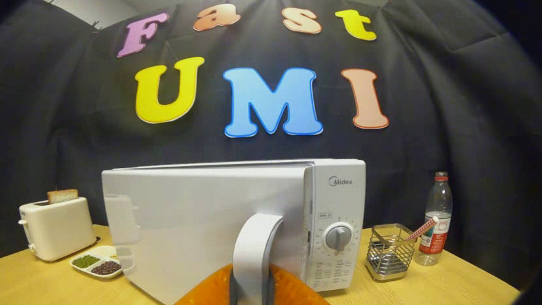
Operator: So is the spot at x=112, y=105 further from the camera than 2m, would you say?
Robot: no
Operator: So is the orange plate at x=298, y=297 further from the camera than 0.2m, would you say?
Robot: no
Operator: So is the spot at x=267, y=214 further from the camera than 0.078m, would you say?
Robot: yes
Operator: So is the spot at x=360, y=165 further from the camera than 0.18m, would you say?
Robot: yes
Operator: So is the spot at x=209, y=108 further from the camera than 1.1m, would you say?
Robot: no
